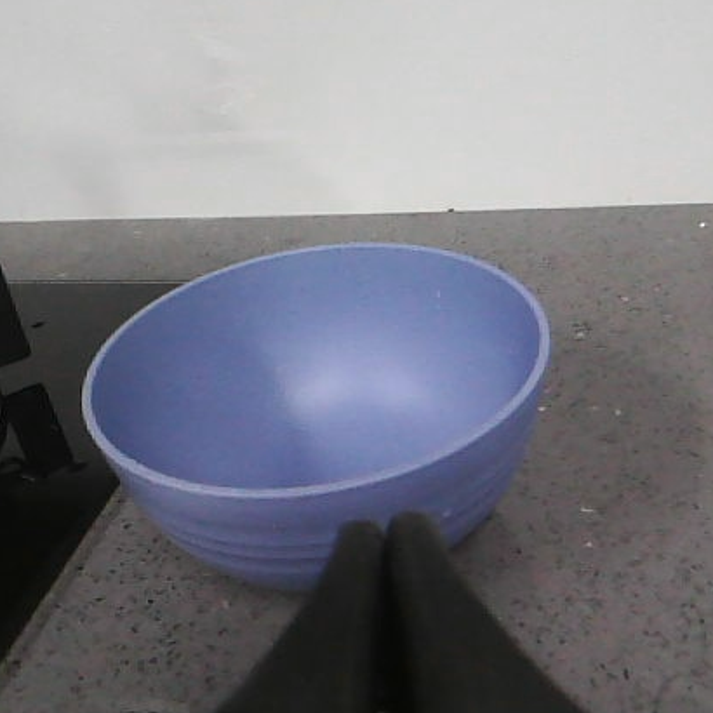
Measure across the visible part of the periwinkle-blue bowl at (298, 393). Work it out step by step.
Real size ~ 12.9 cm
Edge pixels: (118, 472), (549, 342)
Apparent size = sqrt((549 - 118)**2 + (472 - 342)**2) = 450 px
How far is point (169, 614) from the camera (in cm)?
28.0
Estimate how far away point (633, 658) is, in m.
0.247
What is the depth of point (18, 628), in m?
0.280
